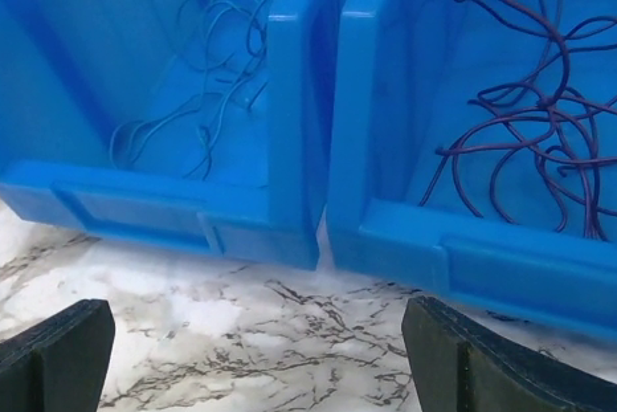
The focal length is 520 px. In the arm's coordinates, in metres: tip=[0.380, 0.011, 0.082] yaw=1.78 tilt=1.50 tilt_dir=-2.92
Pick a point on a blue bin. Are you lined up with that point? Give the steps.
Blue bin: pixel (66, 36)
Where the gripper would land if lowered vertically: (297, 395)
Gap right in the image: about -0.093 m
Gap up in the image: about 0.157 m
Image right, in the arm's axes = (cos(yaw), sin(yaw)) = (cos(1.78), sin(1.78)) = (-0.208, 0.978)
Image up, in the arm's axes = (-sin(yaw), cos(yaw)) = (-0.978, -0.208)
Move = gap right * image right + gap up * image up = -0.093 * (-0.208, 0.978) + 0.157 * (-0.978, -0.208) = (-0.134, -0.124) m
New position = tip + move = (0.380, 0.011) + (-0.134, -0.124) = (0.246, -0.113) m
Length of the move = sqrt((-0.134)^2 + (-0.124)^2) = 0.183 m
Lined up (within 0.02 m)? 0.183 >= 0.02, so no
